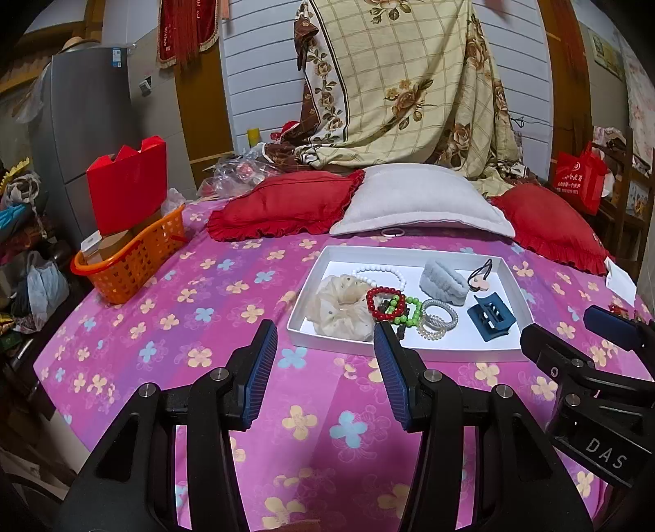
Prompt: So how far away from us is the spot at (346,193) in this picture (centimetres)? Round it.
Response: 59 centimeters

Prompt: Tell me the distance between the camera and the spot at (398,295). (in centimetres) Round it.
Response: 36 centimeters

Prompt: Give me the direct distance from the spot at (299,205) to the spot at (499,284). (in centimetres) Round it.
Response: 47 centimeters

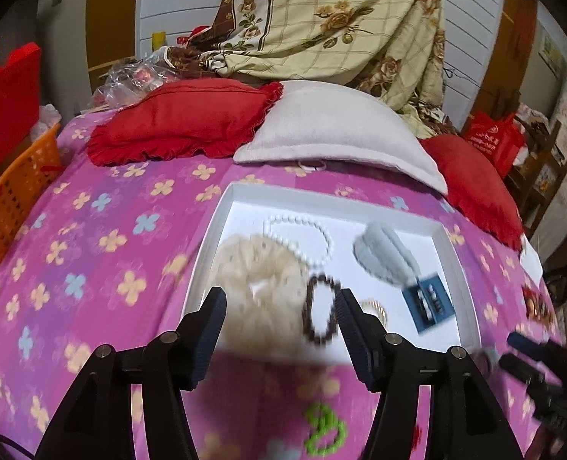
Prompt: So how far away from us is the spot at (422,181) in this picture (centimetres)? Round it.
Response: 39 centimeters

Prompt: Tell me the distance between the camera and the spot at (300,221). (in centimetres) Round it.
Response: 31 centimeters

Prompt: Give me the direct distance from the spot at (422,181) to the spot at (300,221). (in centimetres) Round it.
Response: 28 centimeters

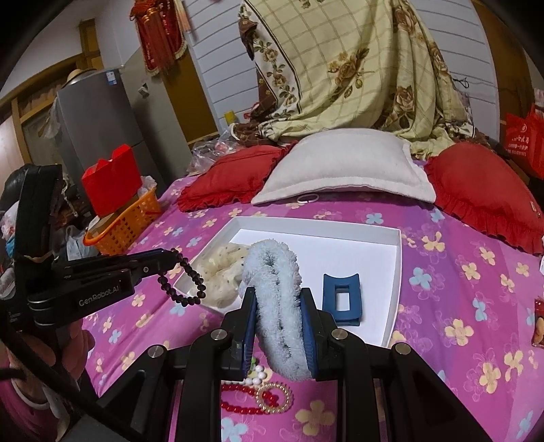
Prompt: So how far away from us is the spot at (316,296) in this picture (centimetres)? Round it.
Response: 28 centimeters

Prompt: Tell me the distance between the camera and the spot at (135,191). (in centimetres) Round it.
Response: 57 centimeters

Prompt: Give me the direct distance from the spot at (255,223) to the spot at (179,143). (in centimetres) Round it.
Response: 146 centimeters

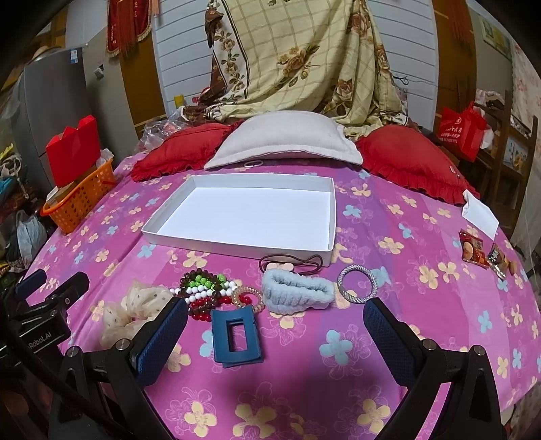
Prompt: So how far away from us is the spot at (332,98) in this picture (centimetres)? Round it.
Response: 81 centimeters

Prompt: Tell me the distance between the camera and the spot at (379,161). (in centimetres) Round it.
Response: 48 centimeters

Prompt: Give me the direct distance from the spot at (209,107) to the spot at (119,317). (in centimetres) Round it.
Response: 106 centimeters

